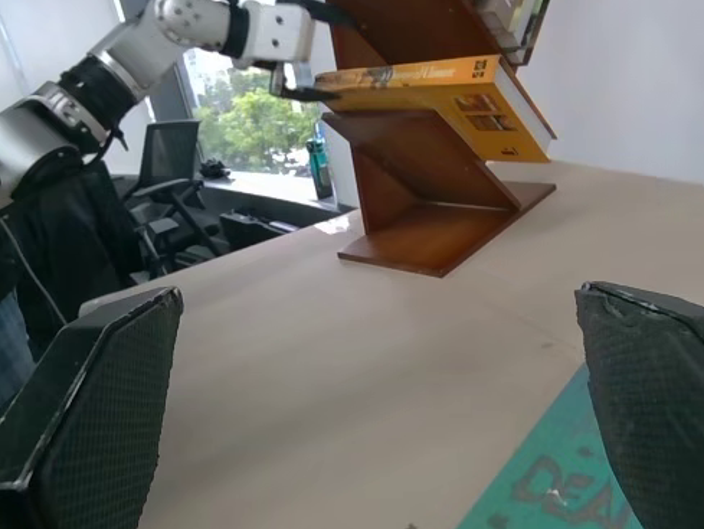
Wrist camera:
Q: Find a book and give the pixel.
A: (x=435, y=94)
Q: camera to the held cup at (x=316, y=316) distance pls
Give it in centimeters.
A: Not visible.
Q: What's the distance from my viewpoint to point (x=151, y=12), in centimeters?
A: 48.3
